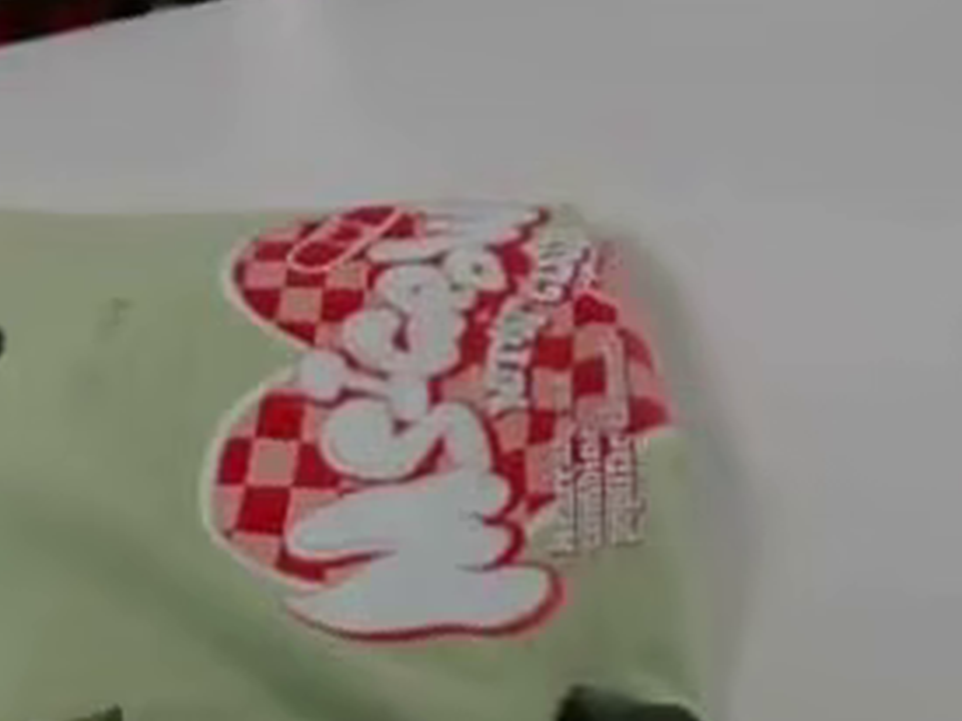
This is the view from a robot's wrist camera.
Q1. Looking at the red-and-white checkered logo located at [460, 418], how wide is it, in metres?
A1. That'd be about 0.102 metres.

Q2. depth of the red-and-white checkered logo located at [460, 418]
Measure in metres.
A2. It's roughly 0.267 metres from the lens.

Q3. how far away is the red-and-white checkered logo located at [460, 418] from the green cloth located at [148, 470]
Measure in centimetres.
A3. Somewhere around 7.4 centimetres.

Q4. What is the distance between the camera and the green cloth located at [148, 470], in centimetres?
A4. It's 27.6 centimetres away.

